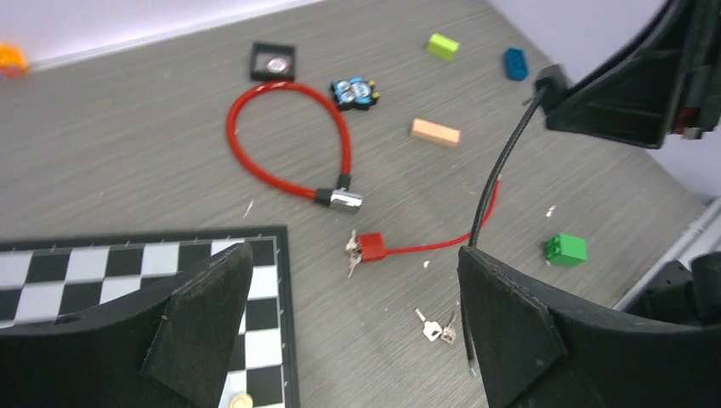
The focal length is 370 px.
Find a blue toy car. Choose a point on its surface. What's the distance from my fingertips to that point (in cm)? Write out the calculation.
Where the fingertips would meet: pixel (352, 250), depth: about 14.9 cm
Blue toy car: pixel (354, 92), depth: about 57.5 cm
Ahead = object depth - fingertip depth = 57.5 - 14.9 = 42.6 cm
Right of the fingertips: about -0.6 cm
Down from the fingertips: about -19.6 cm
Distance = sqrt(ahead^2 + right^2 + down^2) = sqrt(42.6^2 + (-0.6)^2 + (-19.6)^2) = 46.9 cm
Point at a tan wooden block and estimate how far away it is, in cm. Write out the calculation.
Position in the image: (435, 133)
Opposite edges: (412, 126), (460, 140)
Size in the image = sqrt((460 - 412)^2 + (140 - 126)^2) = 50 px
True size: about 7.9 cm
Distance from the camera = focal length * true size / size in the image = 370 * 7.9 / 50 = 58.5 cm
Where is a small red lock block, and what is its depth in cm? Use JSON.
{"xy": [371, 246], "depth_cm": 46.0}
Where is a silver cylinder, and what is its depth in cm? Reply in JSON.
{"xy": [344, 200], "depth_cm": 47.9}
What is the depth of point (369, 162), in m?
0.541
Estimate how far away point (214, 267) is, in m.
0.110
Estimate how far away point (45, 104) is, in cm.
48.2
